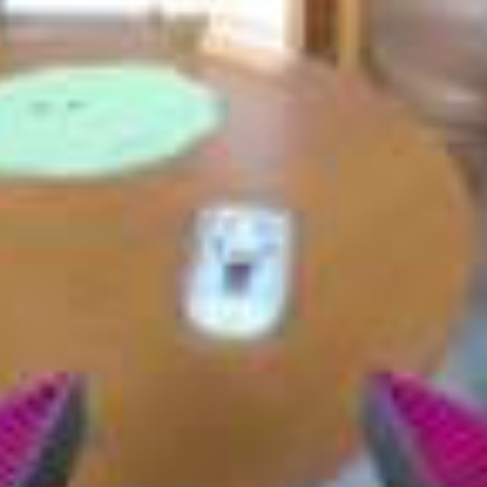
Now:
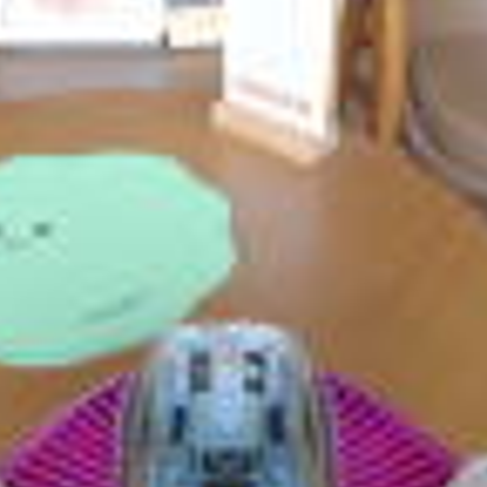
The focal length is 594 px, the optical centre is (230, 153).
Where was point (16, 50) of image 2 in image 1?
[28, 17]
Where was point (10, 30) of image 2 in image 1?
[22, 0]
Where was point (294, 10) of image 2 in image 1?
out of view
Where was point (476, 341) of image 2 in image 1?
[394, 170]
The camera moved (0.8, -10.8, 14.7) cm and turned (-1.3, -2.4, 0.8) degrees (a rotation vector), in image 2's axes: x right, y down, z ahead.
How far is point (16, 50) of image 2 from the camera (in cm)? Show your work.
Match in image 1: (28, 17)
Lens distortion: too large to triangulate
Depth by eye ≈ 95.6 cm
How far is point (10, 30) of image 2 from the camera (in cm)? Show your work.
Match in image 1: (22, 0)
Lens distortion: too large to triangulate
Depth by eye ≈ 95.9 cm
